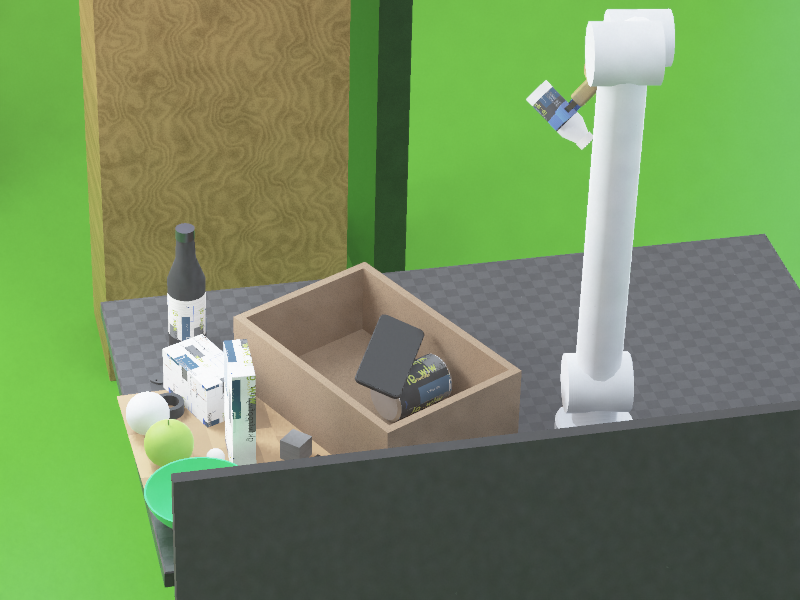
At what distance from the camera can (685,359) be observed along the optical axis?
4321 mm

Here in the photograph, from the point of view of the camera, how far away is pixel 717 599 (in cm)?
383.7

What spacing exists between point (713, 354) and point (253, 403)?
81.2 centimetres

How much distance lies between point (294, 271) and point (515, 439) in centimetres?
198.5

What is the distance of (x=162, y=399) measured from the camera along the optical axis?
4.097 metres

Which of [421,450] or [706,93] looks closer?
[421,450]

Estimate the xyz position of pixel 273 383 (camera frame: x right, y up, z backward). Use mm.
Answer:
(-195, -128, -4152)

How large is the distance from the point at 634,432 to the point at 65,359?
7.425 feet

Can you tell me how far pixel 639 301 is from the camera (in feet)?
14.625

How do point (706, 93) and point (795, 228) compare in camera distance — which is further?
point (706, 93)

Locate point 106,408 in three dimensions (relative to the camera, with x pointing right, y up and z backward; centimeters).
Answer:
(-59.9, -22.2, -551.4)

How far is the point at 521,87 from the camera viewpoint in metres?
6.670

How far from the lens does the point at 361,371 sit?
410.4cm

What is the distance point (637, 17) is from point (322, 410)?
772 millimetres

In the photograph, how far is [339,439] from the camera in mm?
4052

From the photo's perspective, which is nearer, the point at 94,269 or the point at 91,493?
the point at 91,493

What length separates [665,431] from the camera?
3.645m

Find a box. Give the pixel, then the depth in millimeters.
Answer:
(239,402), 3955 millimeters

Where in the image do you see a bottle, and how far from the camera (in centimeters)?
[549,109], 436.7 centimeters
